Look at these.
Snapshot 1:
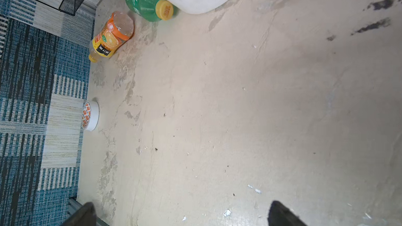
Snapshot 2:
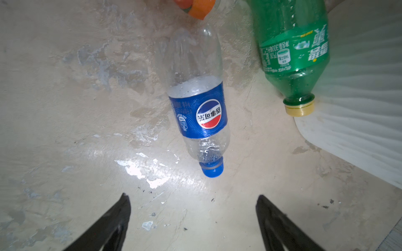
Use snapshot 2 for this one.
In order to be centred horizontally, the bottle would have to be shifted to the left.
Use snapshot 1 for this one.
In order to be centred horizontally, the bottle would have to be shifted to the right.
